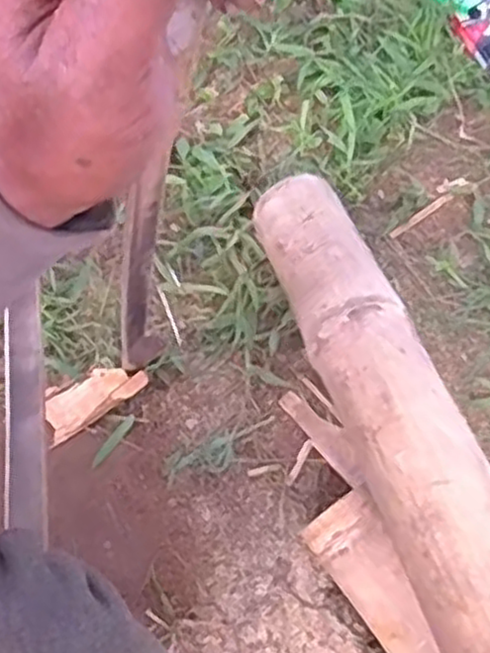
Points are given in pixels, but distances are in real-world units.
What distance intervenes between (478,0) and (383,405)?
1.876 feet

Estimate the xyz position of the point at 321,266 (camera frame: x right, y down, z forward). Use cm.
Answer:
(6.3, -5.0, 60.8)

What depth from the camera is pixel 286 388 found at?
68.6cm

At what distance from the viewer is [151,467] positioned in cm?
66.0

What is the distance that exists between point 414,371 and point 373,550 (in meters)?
0.141

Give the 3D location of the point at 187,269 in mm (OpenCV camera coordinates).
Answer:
(-60, -59, 752)

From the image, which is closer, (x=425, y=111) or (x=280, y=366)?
(x=280, y=366)

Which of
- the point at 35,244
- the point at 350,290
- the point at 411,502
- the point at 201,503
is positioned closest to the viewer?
the point at 35,244

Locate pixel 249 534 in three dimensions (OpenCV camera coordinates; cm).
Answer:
(0.4, 18.2, 63.7)

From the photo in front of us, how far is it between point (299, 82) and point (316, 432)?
1.372 ft

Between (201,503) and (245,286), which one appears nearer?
(201,503)

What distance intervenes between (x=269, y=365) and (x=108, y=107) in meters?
0.537

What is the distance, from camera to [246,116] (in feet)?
2.787

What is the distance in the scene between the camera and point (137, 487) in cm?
65.2

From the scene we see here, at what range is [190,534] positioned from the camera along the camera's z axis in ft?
2.084

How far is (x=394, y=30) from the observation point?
85.6 cm

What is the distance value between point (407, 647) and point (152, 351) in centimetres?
32.4

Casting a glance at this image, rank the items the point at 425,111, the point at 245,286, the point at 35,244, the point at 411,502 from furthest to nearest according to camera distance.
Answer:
1. the point at 425,111
2. the point at 245,286
3. the point at 411,502
4. the point at 35,244

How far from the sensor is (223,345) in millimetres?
707

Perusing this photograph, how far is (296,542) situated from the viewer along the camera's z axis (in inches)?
25.04

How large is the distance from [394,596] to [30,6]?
0.495 meters

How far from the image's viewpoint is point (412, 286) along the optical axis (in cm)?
74.0

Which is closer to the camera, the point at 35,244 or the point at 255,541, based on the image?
the point at 35,244
